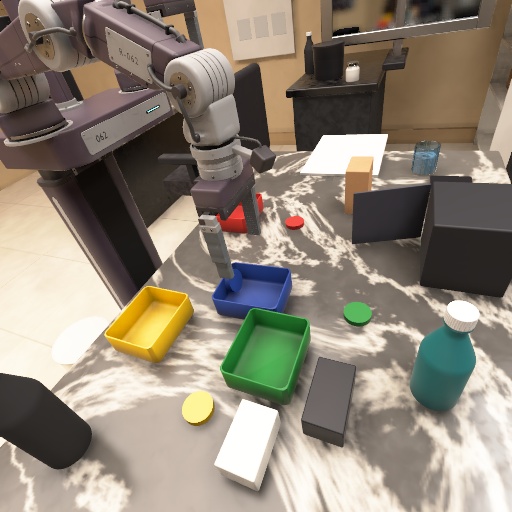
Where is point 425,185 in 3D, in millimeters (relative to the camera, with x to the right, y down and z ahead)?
(304, -126, 567)

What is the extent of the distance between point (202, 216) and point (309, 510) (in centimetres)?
37.0

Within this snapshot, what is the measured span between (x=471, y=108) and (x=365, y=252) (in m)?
2.692

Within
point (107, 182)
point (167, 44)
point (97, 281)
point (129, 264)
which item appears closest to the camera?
point (167, 44)

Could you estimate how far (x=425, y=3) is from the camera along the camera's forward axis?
67.59 inches

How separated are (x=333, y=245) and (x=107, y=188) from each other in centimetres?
81.7

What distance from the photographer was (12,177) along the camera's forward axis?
3712 millimetres

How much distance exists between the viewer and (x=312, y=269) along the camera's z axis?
0.626 m

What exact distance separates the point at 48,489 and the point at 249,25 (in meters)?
3.254

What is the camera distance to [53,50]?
1.450 feet

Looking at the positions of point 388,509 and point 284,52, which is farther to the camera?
point 284,52

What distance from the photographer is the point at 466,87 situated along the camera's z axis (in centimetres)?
246.2

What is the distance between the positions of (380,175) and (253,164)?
1.939 feet

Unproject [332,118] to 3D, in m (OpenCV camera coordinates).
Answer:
(0.442, -0.794, 1.824)

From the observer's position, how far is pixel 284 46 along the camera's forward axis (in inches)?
107.01

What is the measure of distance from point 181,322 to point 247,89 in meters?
1.338

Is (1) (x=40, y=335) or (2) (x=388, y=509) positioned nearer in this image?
(2) (x=388, y=509)

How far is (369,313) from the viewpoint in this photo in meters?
0.510

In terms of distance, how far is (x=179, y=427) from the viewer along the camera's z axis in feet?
1.407

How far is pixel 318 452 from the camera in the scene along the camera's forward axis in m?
0.379

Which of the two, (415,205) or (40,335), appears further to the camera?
(40,335)

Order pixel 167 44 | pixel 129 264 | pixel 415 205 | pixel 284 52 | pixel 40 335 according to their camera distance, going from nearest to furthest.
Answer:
pixel 167 44
pixel 415 205
pixel 129 264
pixel 40 335
pixel 284 52

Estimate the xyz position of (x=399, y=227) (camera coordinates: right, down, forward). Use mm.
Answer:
(284, -56, 626)
